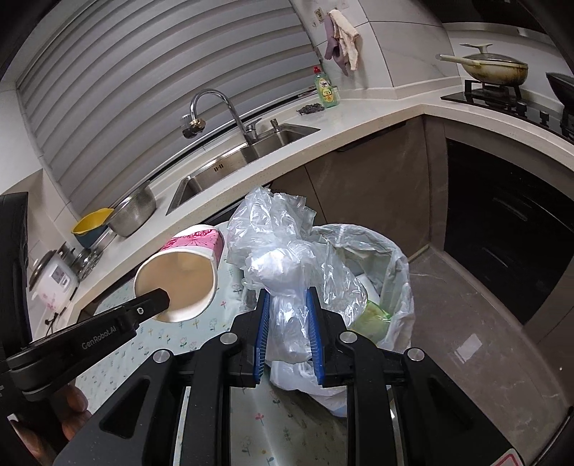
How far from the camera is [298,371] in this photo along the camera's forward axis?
0.211 m

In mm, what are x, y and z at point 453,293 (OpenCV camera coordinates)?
(782, 248, 820)

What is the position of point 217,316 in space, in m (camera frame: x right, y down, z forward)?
(-0.112, 0.120, 0.329)

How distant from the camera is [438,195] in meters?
0.783

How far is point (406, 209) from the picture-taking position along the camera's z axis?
32.15 inches

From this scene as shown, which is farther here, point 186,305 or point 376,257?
point 376,257

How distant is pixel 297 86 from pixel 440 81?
742mm

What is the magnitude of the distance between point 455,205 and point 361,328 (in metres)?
0.785

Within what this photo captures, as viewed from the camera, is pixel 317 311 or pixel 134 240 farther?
pixel 134 240

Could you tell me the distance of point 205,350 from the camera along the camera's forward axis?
67 millimetres

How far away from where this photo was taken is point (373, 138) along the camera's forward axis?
23.82 inches

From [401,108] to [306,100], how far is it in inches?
23.28

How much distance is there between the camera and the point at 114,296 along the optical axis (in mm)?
564

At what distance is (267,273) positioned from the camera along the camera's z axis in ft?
0.426

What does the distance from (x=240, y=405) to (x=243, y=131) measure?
3.174ft

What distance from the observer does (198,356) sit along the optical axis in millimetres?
64

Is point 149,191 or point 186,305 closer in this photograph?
point 186,305
